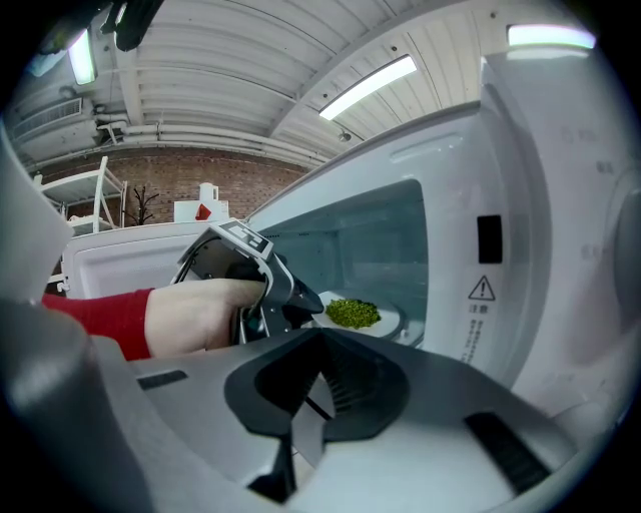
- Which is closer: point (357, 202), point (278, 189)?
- point (357, 202)
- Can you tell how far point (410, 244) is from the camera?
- 29.7 cm
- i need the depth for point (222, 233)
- 11.7 cm
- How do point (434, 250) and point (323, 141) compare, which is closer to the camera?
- point (434, 250)
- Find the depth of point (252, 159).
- 199.5 cm
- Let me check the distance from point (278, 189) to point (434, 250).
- 257.4 cm
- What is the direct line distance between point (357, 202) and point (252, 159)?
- 258.3 cm
